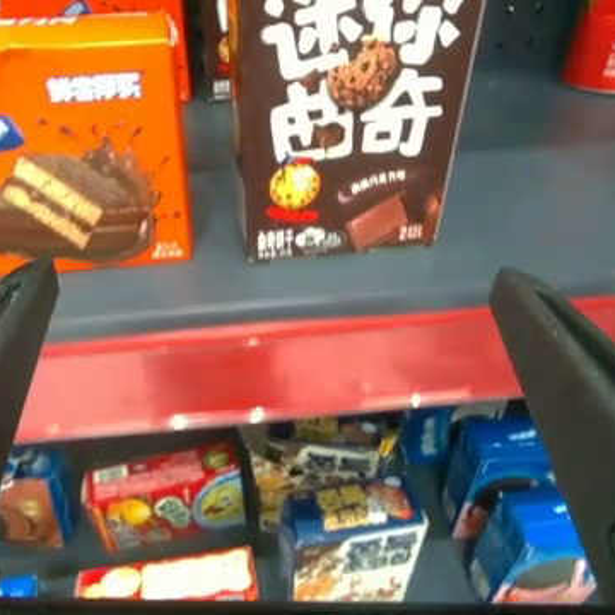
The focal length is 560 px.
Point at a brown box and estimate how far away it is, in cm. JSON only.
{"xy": [352, 67], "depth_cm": 21.1}
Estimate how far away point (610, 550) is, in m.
0.084
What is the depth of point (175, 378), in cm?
23.2
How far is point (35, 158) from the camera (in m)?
0.227
